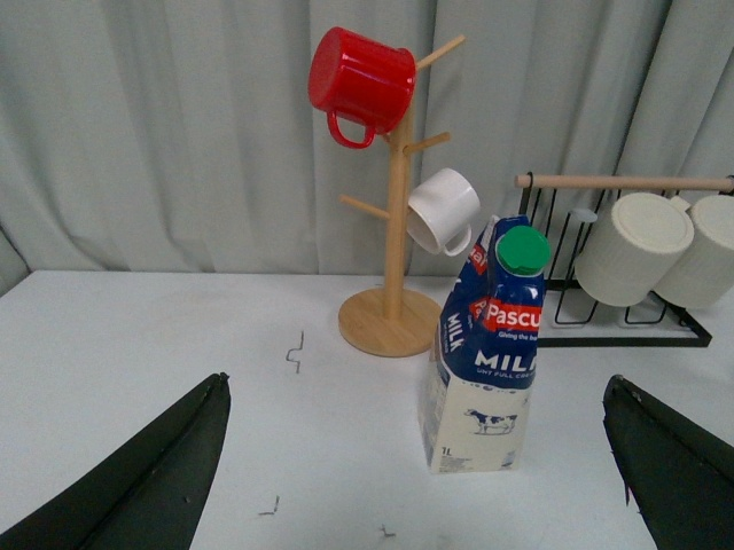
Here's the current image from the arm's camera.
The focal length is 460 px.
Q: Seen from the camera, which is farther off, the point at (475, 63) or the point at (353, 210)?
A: The point at (353, 210).
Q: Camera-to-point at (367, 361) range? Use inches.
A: 19.5 inches.
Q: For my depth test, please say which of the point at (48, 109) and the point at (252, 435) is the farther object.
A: The point at (48, 109).
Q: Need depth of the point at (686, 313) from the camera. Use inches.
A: 21.8 inches.
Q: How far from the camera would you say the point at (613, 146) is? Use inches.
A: 21.1 inches.
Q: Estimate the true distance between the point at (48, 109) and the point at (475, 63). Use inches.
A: 18.1 inches.
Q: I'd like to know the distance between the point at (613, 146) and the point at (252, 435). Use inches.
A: 20.1 inches.
